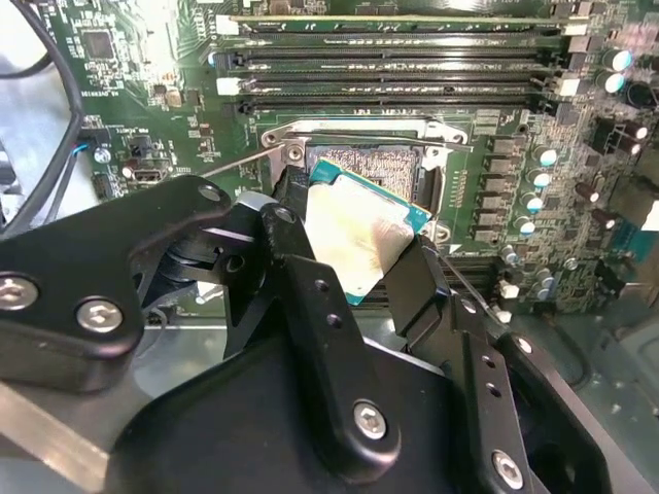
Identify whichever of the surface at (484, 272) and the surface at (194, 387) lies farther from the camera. The farther one is the surface at (484, 272).
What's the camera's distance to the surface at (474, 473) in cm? Maybe 6 centimetres.
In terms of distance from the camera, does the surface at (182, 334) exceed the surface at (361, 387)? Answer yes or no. Yes.
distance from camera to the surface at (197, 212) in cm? Maybe 9 centimetres.
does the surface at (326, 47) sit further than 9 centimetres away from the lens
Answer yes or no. Yes.
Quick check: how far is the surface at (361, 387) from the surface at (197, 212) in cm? I get 5 centimetres.
